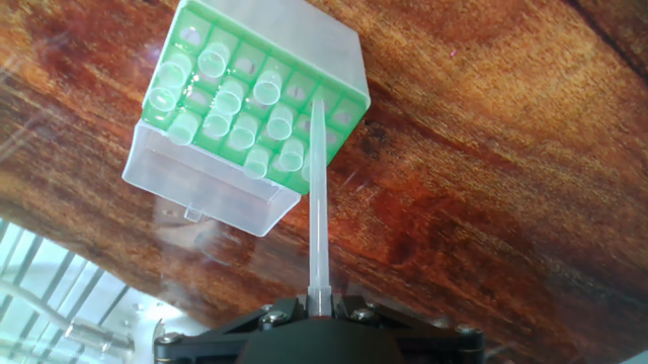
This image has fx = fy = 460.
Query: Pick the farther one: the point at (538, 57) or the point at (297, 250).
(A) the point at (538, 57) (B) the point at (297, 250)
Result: B
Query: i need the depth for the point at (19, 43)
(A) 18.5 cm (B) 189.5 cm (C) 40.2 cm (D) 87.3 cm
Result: C
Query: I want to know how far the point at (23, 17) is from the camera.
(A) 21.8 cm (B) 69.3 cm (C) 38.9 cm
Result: C
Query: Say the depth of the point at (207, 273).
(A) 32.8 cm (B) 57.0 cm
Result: B
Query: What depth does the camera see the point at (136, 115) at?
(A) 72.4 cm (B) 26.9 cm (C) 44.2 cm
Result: C
